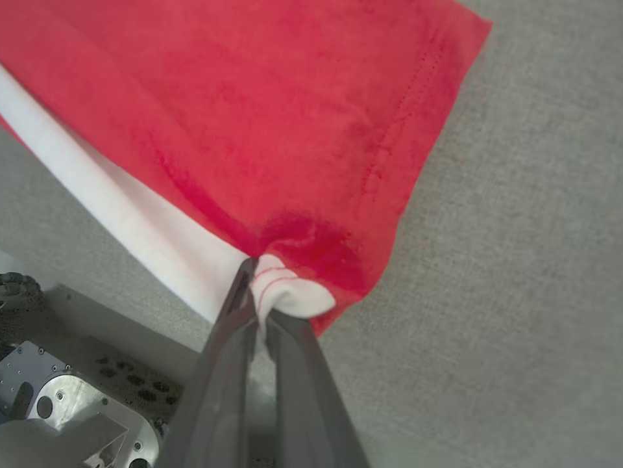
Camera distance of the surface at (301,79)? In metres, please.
0.153 m
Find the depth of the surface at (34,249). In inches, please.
6.4 in
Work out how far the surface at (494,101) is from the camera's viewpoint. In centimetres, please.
14.7 cm
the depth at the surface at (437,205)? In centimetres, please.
14.6 cm
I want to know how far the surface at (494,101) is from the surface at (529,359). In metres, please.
0.111 m
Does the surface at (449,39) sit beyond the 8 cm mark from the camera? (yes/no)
yes
